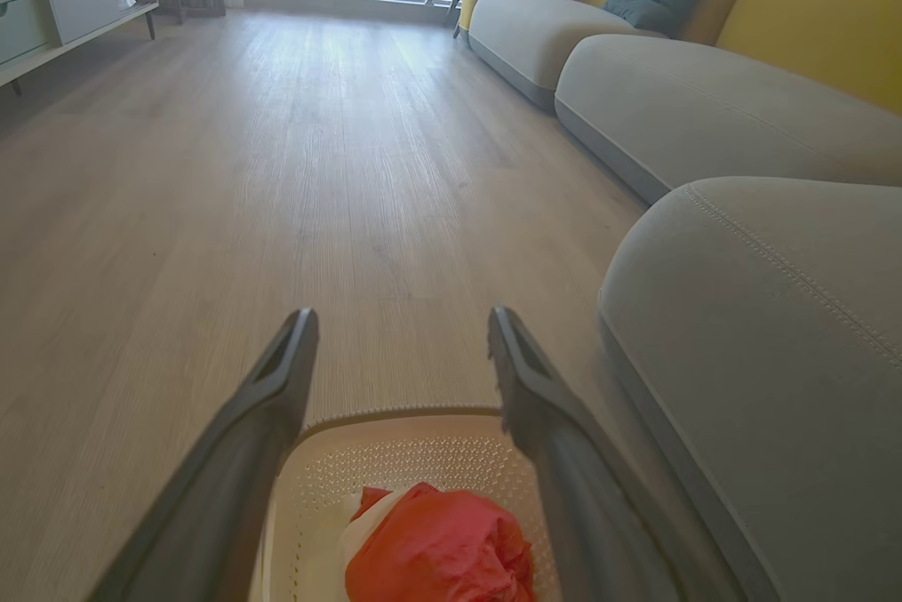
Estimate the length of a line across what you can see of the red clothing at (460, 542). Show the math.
Real size ≈ 16.1 cm
Edge pixels: (366, 542), (527, 542)
Size in pixels = 527 − 366 = 161 px
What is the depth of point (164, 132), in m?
1.319
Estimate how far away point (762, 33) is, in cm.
140.7
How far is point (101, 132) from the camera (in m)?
1.271
